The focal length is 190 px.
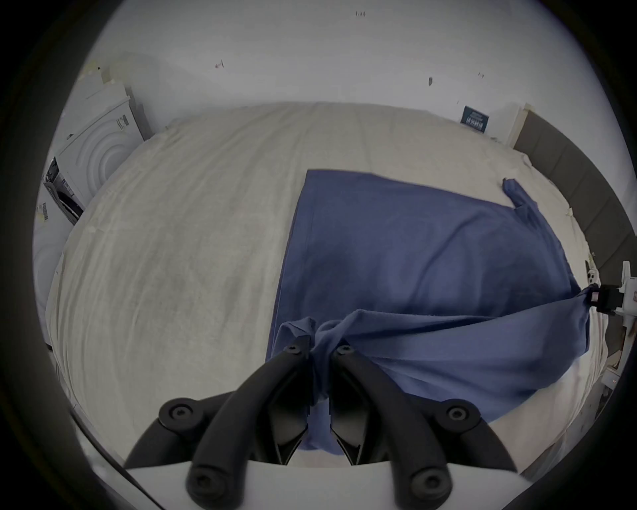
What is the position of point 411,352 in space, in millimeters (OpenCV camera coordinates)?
(73, 76, 124)

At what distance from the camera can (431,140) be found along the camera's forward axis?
1.269ft

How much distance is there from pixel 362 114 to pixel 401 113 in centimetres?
19.3

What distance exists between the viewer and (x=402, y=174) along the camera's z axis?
0.279 metres

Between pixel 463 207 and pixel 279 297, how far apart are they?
0.291m

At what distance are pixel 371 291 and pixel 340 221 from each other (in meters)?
0.088

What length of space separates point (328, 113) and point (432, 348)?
0.641 metres

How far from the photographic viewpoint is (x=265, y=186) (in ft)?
0.838

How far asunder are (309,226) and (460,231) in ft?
0.655

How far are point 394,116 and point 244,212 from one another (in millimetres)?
622

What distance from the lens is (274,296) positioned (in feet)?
0.557

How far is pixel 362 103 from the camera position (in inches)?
25.87

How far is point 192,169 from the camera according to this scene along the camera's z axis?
0.307 metres

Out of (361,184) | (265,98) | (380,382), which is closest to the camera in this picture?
(380,382)

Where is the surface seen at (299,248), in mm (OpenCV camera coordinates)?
(-20, -7, 193)

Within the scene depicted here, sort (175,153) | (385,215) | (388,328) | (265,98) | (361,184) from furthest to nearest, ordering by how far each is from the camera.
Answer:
(265,98) > (175,153) > (361,184) > (385,215) > (388,328)

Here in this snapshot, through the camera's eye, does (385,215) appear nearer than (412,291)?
No

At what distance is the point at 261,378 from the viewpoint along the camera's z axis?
64 mm

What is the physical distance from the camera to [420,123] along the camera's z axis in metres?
0.479

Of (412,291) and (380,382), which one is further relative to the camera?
(412,291)

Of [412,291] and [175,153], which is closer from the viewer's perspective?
[412,291]

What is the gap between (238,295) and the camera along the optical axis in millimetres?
169

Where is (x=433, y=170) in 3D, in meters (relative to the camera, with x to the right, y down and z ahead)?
(0.219, -0.162, 0.294)
